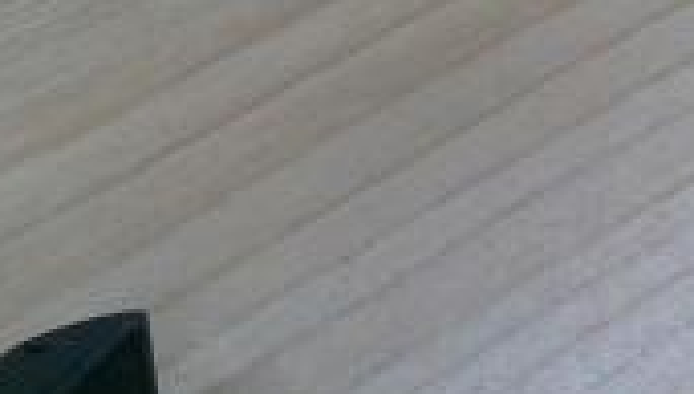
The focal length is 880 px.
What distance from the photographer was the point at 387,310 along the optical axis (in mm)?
144

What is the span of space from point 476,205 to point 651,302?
3.4cm

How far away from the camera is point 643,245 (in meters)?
0.144

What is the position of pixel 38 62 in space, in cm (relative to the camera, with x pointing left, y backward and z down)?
(5.7, -18.3, -2.5)

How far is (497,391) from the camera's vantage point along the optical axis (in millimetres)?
133

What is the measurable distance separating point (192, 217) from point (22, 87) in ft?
0.152

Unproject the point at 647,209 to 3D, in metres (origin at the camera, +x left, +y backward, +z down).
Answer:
(-0.052, -0.148, 0.002)

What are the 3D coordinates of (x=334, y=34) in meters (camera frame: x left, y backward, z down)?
(0.001, -0.178, -0.031)

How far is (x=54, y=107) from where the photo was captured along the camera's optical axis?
0.579 ft

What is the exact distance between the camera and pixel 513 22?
175 millimetres

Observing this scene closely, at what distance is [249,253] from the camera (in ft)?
0.503

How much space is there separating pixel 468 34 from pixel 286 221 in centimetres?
5.3

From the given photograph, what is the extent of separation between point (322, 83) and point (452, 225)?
0.131 ft

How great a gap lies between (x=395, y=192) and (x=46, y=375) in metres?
0.084

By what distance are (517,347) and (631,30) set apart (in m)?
0.072

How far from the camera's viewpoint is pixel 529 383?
0.437 ft

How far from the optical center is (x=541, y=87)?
16.5 cm

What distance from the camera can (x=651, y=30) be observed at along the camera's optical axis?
0.170 m
